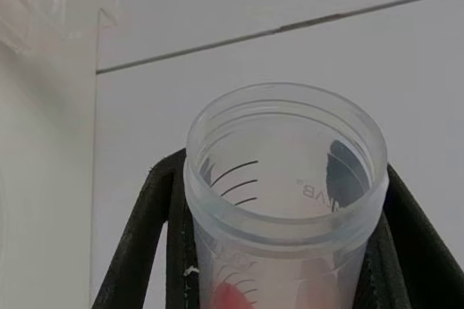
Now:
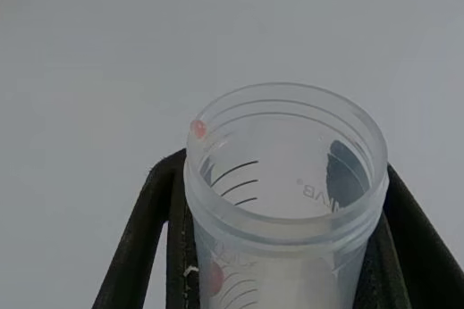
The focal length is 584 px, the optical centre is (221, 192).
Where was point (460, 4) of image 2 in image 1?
out of view
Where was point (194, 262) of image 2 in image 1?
on the gripper
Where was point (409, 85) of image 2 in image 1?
out of view
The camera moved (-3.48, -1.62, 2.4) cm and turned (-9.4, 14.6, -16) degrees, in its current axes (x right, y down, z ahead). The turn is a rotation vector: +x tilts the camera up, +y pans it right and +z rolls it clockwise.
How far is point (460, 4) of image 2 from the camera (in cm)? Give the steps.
Match in image 1: out of view, so can't triangulate
Estimated depth ≈ 37.2 cm
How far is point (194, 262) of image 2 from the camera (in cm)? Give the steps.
Match in image 1: it moves with the camera, so can't triangulate
Estimated depth ≈ 13.8 cm
